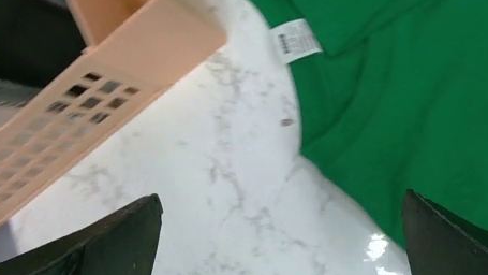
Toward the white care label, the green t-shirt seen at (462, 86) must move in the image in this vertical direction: up.
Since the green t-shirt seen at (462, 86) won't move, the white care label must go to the right in the image to meet it.
